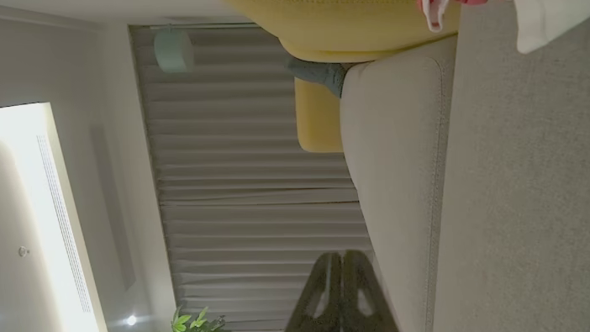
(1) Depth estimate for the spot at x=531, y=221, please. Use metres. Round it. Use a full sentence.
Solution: Relative to the camera, the spot at x=531, y=221 sits at a depth of 0.2 m.
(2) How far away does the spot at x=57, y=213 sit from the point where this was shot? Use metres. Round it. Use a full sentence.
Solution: The distance from the camera to the spot at x=57, y=213 is 3.2 m.
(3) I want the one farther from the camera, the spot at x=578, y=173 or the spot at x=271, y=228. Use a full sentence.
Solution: Depth comparison of the spot at x=578, y=173 and the spot at x=271, y=228: the farther is the spot at x=271, y=228.
